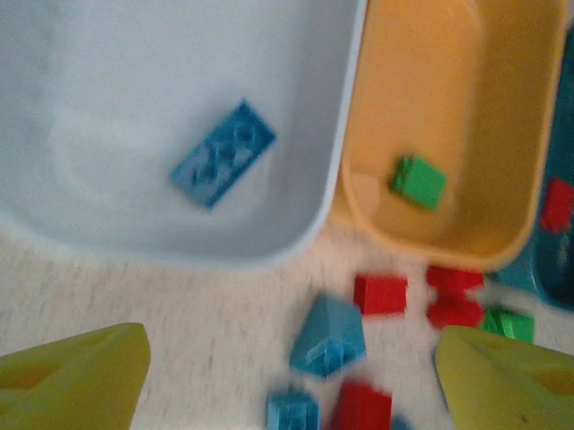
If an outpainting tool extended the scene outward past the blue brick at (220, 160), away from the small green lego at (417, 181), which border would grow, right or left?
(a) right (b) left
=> b
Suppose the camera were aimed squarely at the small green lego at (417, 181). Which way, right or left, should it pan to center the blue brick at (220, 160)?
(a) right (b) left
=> b
